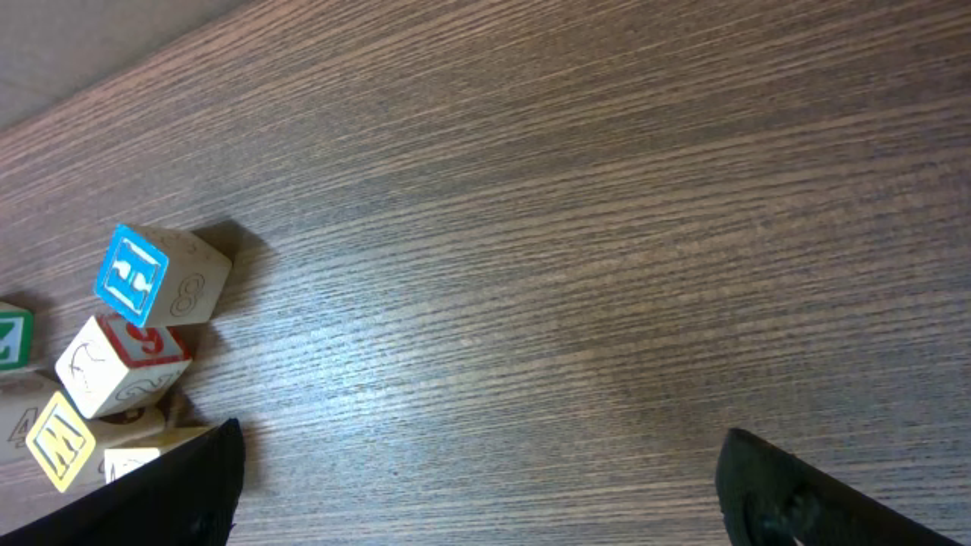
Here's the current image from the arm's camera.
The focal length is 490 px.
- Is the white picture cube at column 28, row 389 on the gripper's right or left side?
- left
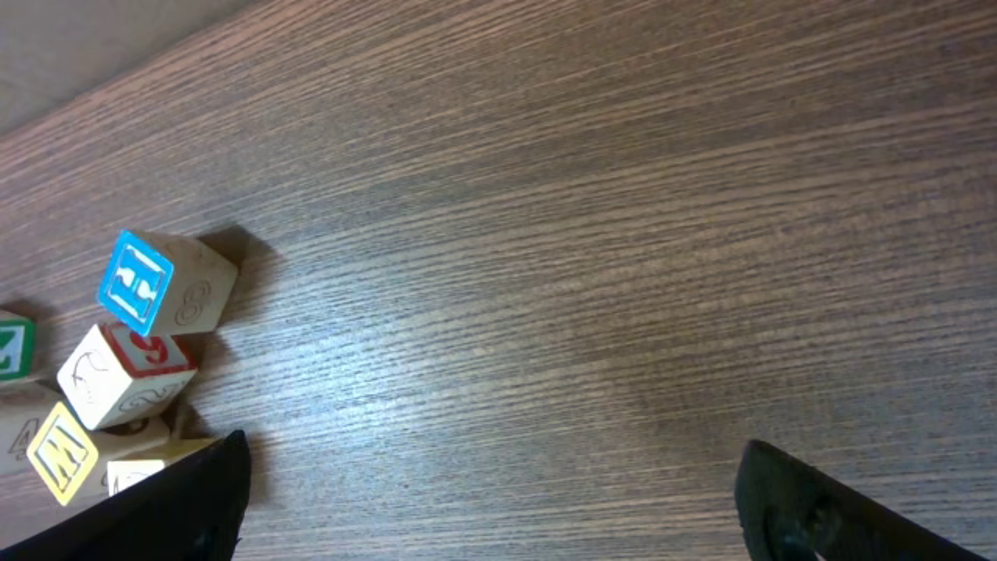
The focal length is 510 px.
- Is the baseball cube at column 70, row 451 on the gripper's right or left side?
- left
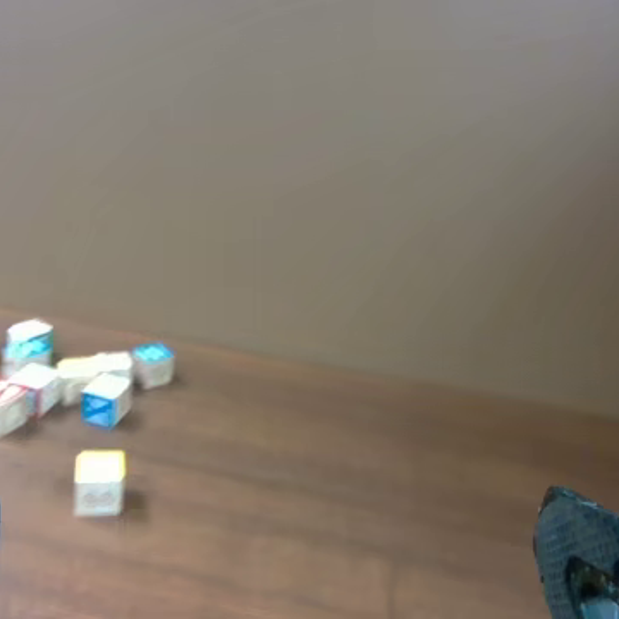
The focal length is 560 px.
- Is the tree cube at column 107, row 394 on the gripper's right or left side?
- left
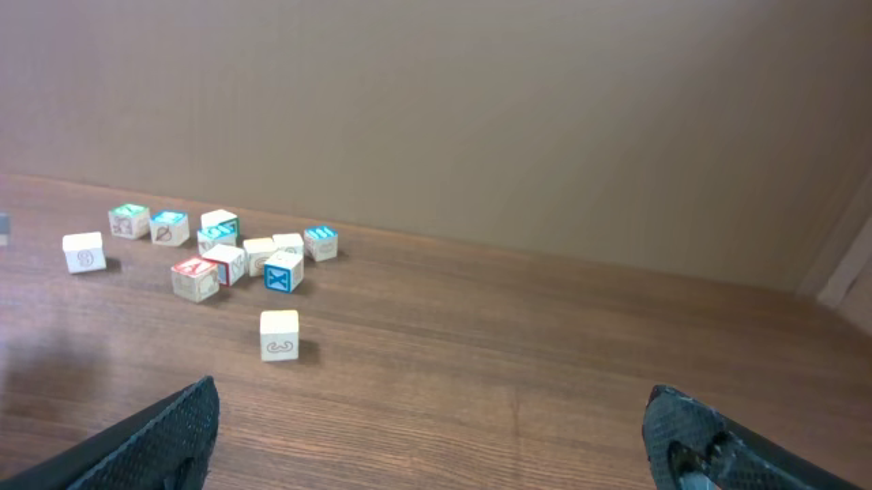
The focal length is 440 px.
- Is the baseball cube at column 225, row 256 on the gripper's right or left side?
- left
